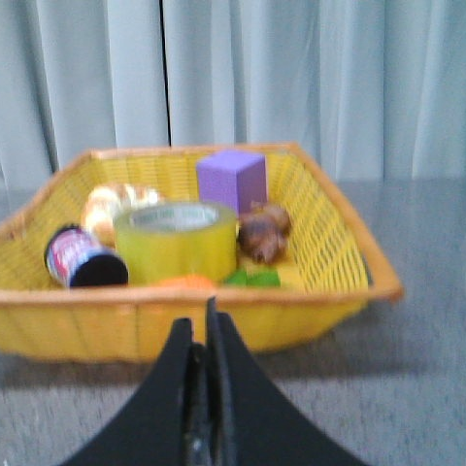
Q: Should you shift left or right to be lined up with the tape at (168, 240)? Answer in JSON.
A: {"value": "left"}
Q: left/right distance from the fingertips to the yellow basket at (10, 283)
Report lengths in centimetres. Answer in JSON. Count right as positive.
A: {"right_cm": -14.5}
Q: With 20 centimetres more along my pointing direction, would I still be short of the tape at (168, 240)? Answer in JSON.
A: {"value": true}
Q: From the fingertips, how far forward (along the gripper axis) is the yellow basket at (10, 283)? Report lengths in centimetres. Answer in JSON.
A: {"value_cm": 22.8}
